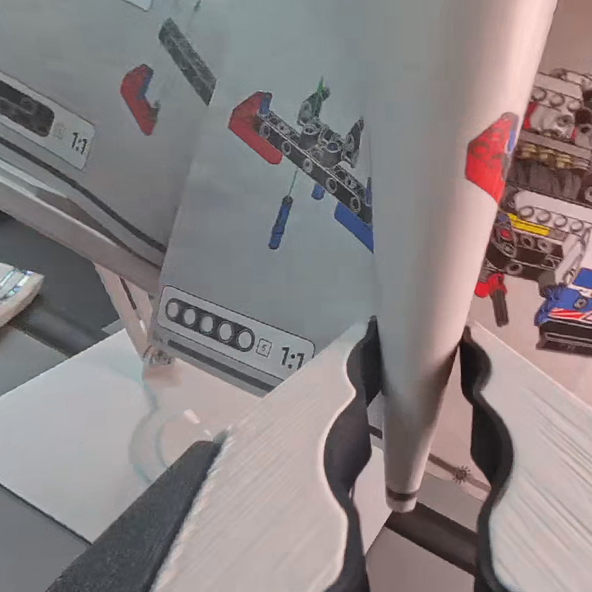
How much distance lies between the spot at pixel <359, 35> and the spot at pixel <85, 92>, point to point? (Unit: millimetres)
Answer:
About 104 millimeters
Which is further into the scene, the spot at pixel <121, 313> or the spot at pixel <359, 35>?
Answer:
The spot at pixel <121, 313>
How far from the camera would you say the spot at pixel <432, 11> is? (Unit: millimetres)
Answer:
About 115 millimeters
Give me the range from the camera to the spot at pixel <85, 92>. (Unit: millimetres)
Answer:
About 229 millimeters
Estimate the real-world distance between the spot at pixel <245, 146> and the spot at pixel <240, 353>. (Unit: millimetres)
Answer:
About 65 millimeters
